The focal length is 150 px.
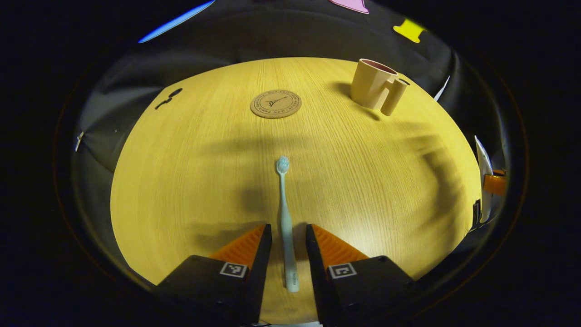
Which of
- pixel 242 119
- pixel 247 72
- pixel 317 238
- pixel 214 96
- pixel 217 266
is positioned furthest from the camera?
pixel 247 72

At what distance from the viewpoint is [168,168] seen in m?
0.167

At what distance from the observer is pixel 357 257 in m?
0.076

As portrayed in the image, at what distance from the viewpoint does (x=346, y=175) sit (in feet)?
0.536

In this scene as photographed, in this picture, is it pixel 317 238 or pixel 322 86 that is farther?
pixel 322 86

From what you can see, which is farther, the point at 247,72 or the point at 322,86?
the point at 247,72

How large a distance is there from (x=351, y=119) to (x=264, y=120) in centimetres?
13.7

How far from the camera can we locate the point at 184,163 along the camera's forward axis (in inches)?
6.74

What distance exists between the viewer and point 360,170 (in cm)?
16.6

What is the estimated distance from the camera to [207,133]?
0.197 m

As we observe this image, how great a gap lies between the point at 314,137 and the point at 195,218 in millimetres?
192

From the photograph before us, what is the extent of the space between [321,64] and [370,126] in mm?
339

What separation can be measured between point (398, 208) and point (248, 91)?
0.340m

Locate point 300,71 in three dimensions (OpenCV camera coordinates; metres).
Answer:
(0.026, -0.284, 0.306)

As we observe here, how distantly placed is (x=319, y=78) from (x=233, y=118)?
236 millimetres

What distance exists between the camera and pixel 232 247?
91 mm

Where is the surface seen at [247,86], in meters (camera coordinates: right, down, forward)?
(-0.095, -0.202, 0.264)

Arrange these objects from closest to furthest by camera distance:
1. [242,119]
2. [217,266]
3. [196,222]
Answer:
[217,266] < [196,222] < [242,119]

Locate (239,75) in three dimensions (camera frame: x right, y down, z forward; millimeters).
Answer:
(-136, -279, 299)

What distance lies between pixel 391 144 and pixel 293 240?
20.3 cm

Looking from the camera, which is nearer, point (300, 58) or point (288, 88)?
point (288, 88)

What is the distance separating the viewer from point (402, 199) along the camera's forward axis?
144 millimetres

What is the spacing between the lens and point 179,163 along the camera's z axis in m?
0.171
